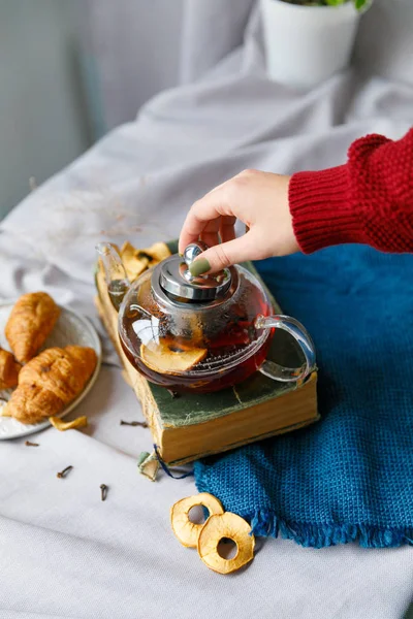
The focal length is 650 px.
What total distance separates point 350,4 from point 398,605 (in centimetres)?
92

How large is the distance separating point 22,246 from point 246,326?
1.63 feet

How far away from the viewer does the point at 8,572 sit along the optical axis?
677mm

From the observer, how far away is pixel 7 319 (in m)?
0.94

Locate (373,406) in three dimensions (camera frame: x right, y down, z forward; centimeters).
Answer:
(21, 12, 81)

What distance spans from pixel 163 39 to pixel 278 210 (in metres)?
0.97

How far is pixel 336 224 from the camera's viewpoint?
2.18 ft

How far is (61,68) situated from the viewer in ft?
4.85

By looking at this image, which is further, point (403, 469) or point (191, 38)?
point (191, 38)

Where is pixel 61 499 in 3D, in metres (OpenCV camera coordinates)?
(-0.17, 0.22, 0.75)

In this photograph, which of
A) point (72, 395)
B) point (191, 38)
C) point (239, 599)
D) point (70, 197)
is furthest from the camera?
point (191, 38)

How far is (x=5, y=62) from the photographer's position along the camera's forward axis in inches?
51.7

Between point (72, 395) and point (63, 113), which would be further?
point (63, 113)

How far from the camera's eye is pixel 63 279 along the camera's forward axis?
104 centimetres

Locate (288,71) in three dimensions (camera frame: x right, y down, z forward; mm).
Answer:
(152, -441, 1204)

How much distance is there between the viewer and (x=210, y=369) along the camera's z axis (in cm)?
71

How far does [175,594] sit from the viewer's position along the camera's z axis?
0.66m

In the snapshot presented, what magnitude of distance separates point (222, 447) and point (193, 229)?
256 millimetres

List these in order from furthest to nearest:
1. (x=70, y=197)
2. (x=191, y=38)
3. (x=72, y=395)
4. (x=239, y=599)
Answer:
(x=191, y=38) > (x=70, y=197) > (x=72, y=395) > (x=239, y=599)

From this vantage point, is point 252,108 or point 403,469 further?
point 252,108

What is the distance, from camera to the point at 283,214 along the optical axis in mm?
674

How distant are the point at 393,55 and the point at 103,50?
25.5 inches

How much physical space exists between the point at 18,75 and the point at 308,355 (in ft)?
3.24
